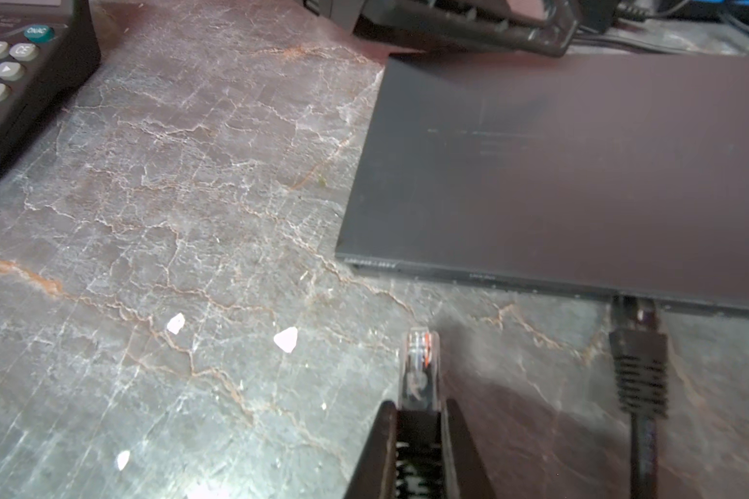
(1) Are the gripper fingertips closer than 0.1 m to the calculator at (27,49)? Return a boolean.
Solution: false
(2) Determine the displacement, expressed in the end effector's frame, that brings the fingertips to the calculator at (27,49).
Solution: left by 0.226 m / up by 0.091 m / forward by 0.159 m
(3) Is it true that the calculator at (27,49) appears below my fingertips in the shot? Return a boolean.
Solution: false
